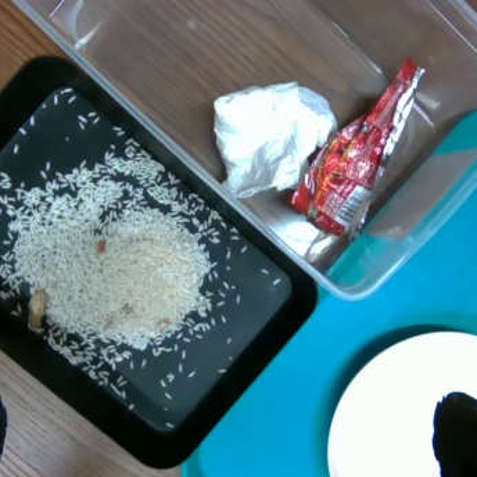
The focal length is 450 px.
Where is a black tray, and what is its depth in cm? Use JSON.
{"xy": [160, 444], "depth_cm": 35.6}
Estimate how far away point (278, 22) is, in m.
0.360
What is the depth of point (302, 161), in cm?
33.1
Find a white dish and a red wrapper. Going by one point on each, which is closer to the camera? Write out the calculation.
White dish: at (434, 365), depth ~ 37.4 cm
Red wrapper: at (333, 194), depth ~ 33.8 cm
Compare the depths: 33.8 < 37.4
Closer: red wrapper
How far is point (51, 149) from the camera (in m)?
0.350
